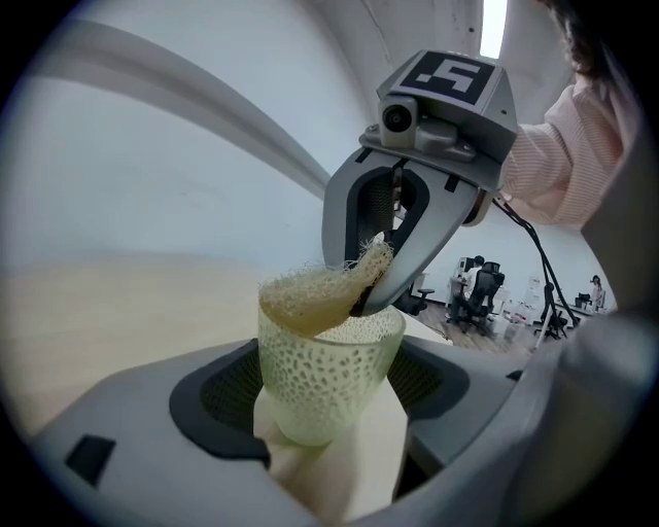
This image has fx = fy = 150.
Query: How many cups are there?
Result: Just one.
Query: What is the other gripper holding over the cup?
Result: It is holding a beige, fibrous scrubber at the cup's rim.
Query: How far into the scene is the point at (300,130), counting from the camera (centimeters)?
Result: Approximately 74 cm
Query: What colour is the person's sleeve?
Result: The person's sleeve is light pink.
